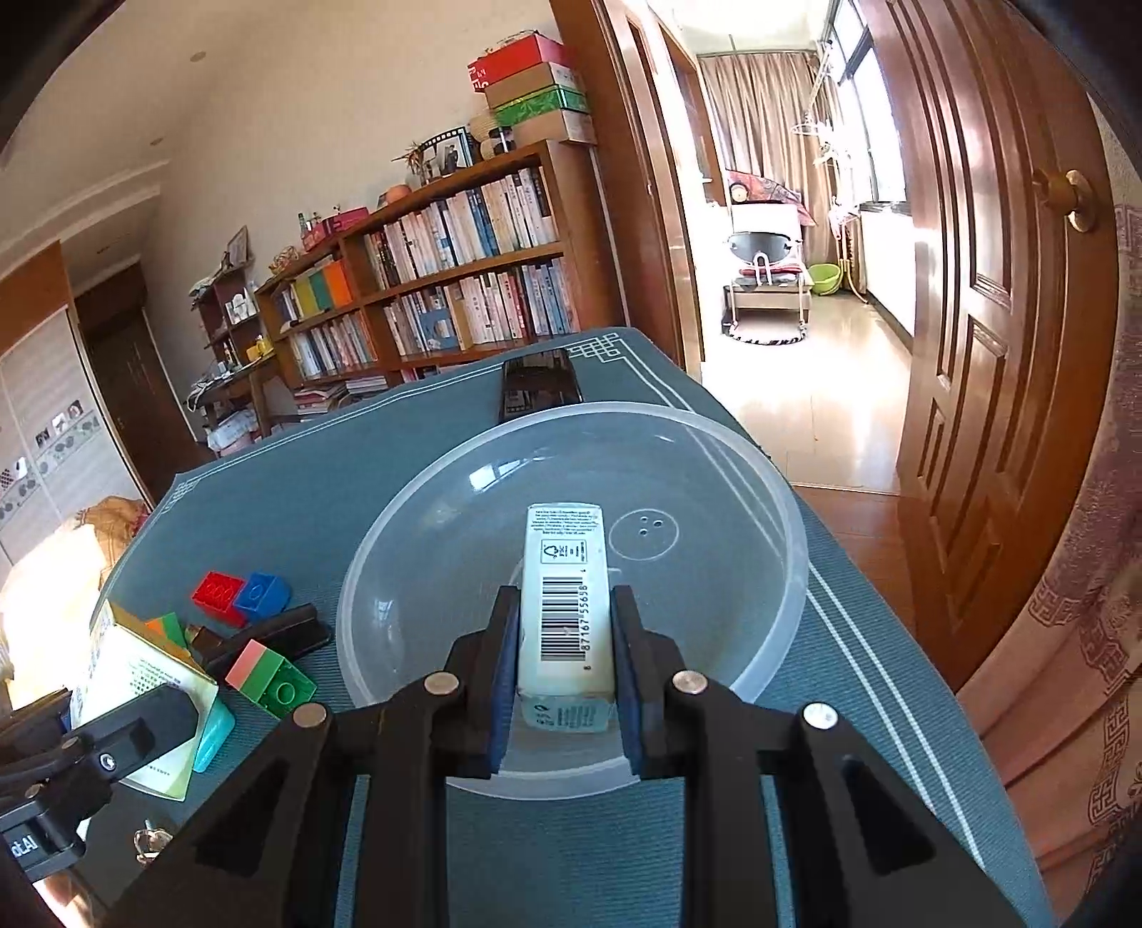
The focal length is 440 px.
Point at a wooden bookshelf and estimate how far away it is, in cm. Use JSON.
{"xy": [564, 165], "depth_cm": 81.0}
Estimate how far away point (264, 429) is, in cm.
172.2
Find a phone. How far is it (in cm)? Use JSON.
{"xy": [541, 381], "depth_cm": 41.9}
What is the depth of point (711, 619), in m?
0.176
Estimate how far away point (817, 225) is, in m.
3.195
